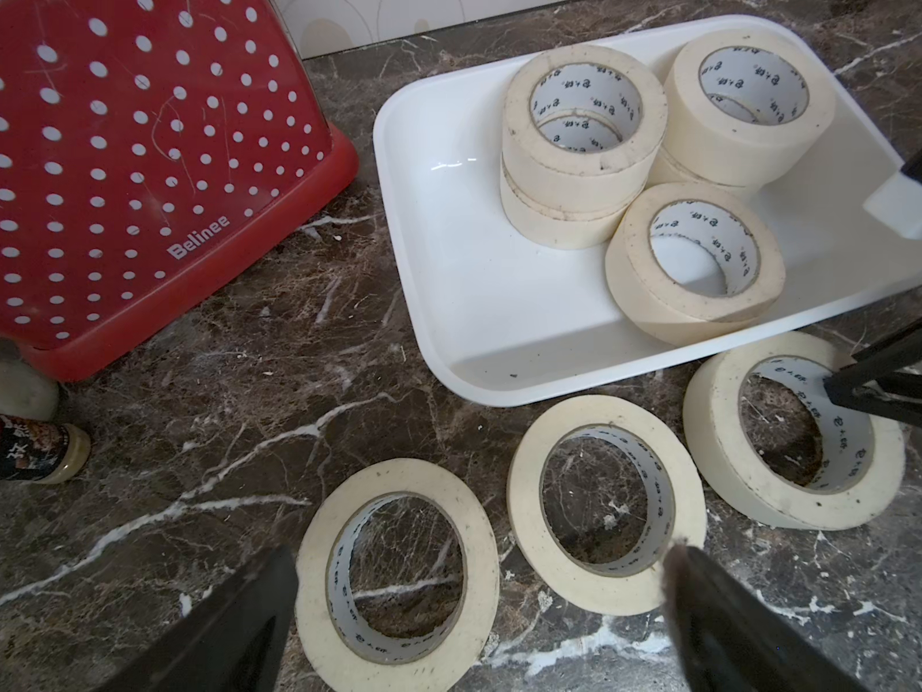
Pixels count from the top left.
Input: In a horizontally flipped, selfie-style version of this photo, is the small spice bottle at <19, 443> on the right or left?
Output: right
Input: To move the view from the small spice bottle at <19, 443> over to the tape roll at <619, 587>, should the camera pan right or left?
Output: right
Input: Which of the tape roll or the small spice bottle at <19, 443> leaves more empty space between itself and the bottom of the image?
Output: the small spice bottle
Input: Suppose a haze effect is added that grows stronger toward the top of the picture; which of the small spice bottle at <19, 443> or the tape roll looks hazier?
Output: the small spice bottle
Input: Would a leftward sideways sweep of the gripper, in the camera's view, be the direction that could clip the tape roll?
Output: no
